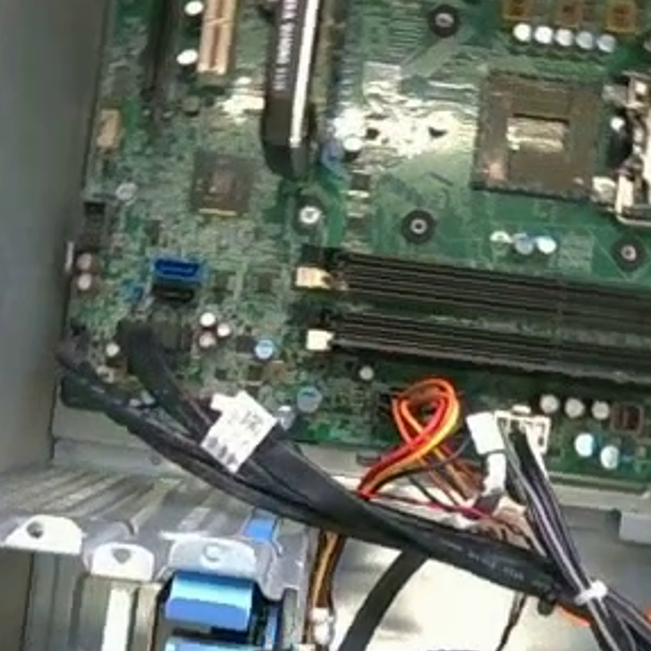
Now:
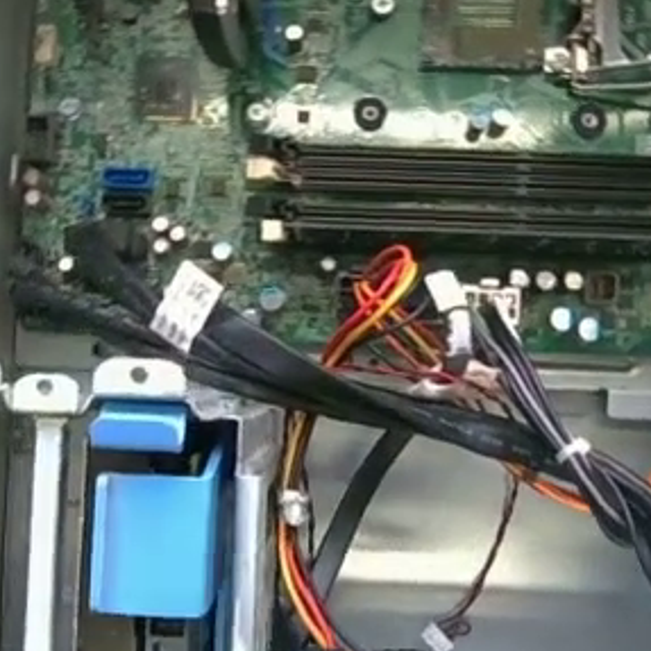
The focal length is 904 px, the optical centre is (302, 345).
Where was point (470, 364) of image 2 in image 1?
[501, 501]
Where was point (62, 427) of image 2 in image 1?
[133, 590]
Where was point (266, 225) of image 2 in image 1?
[312, 334]
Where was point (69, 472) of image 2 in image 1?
[135, 628]
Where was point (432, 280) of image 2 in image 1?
[473, 421]
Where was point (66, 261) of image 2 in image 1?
[113, 348]
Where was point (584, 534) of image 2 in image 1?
[585, 645]
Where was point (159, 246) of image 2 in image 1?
[205, 340]
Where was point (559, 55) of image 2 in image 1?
[605, 186]
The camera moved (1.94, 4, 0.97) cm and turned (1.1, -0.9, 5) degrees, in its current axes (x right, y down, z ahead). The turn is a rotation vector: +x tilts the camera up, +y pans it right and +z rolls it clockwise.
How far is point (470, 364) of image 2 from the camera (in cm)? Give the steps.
Match in image 1: (501, 501)
Lens distortion: small
Without the rotation = (501, 501) rotated by (-1.1, 0.9, -5) degrees = (530, 501)
Disparity in y = 501 - 364 = 137 px
Pixels from centre = 501 - 345 = 156 px
Depth = (focal length · move down - pixels from centre · move ahead) / disparity = (904 · 4 - 156 · 0.97) / 137 = (3616 - 151.32) / 137 = 3464.68 / 137 = 25.3 cm
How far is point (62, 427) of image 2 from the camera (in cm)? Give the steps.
Match in image 1: (133, 590)
Lens distortion: small
Without the rotation = (133, 590) rotated by (-1.1, 0.9, -5) degrees = (170, 621)
Disparity in y = 621 - 427 = 194 px
Pixels from centre = 621 - 345 = 276 px
Depth = (focal length · move down - pixels from centre · move ahead) / disparity = (904 · 4 - 276 · 0.97) / 194 = (3616 - 267.72) / 194 = 3348.28 / 194 = 17.3 cm
